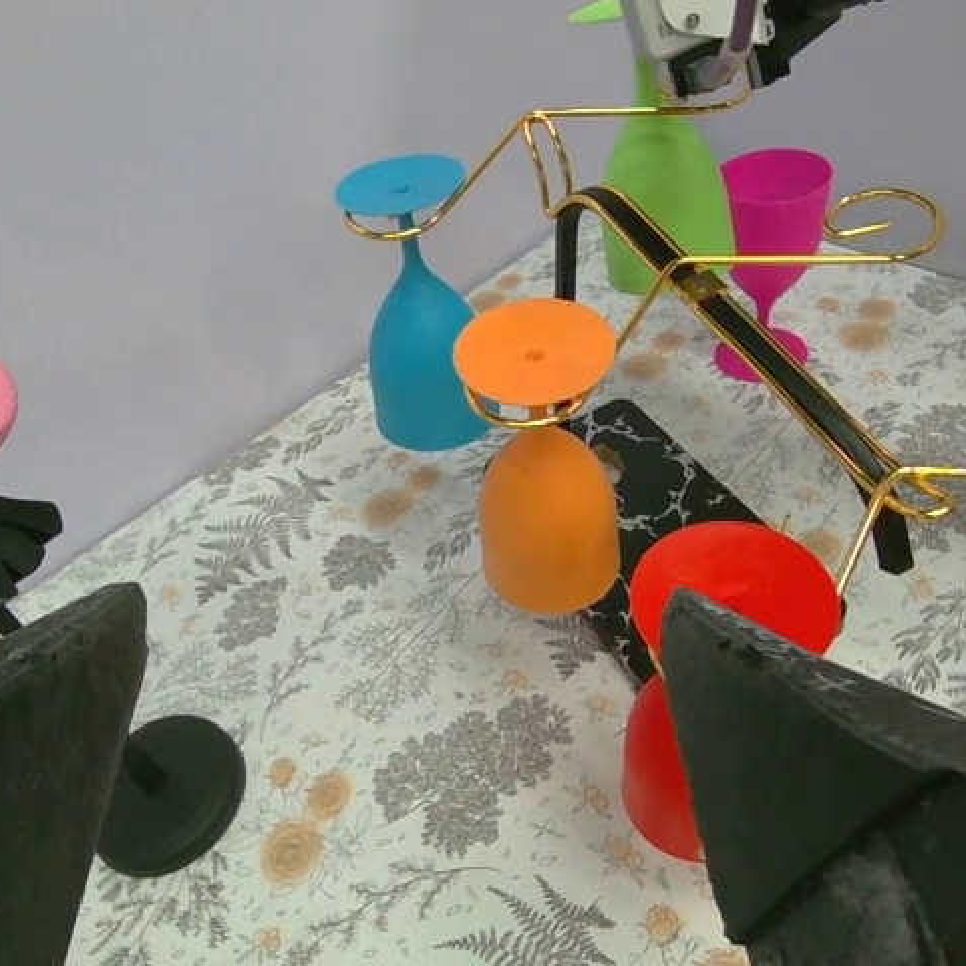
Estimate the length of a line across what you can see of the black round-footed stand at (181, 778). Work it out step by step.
Actual span ≈ 10.2 cm
Edges: (154, 875), (198, 718)
Span in pixels = √((198 − 154)² + (875 − 718)²) = 163 px
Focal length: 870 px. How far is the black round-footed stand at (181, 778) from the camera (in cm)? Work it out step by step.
Distance = focal length × actual span / span in pixels = 870 × 10.2 / 163 = 54.4 cm
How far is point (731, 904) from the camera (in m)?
0.11
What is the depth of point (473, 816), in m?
0.52
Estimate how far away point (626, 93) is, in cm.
94.4
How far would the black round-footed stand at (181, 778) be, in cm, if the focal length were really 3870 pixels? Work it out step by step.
Distance = focal length × actual span / span in pixels = 3870 × 10.2 / 163 = 242.2 cm
